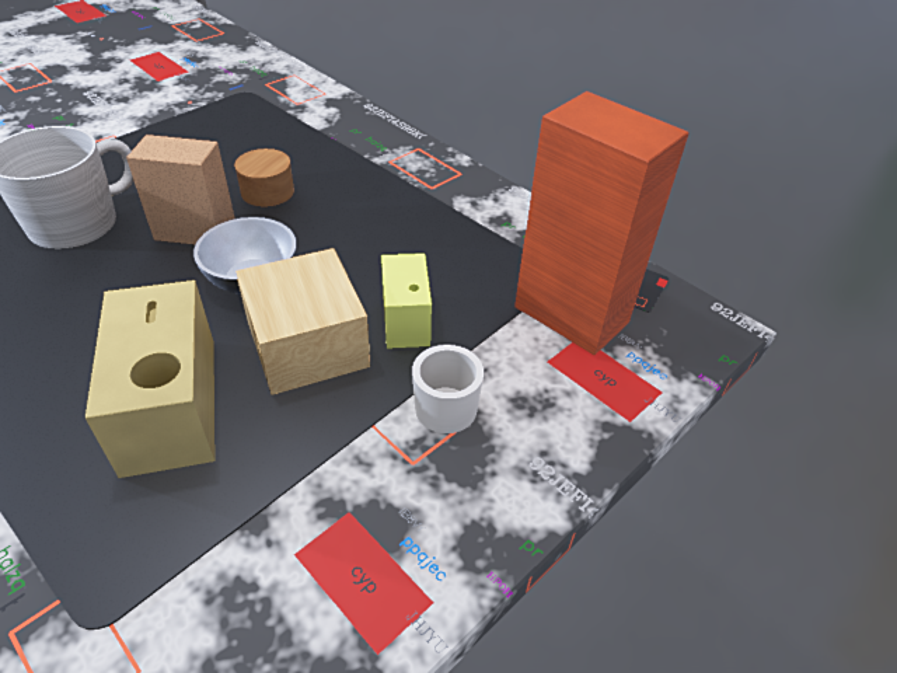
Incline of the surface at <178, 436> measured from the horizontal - 90 deg
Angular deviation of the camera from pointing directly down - 45 deg
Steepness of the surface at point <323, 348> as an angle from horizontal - 90 deg
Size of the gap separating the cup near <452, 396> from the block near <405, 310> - 0.04 meters
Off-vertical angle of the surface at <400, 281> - 90 deg
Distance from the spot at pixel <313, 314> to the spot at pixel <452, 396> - 0.12 meters
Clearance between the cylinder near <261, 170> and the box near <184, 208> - 0.03 meters
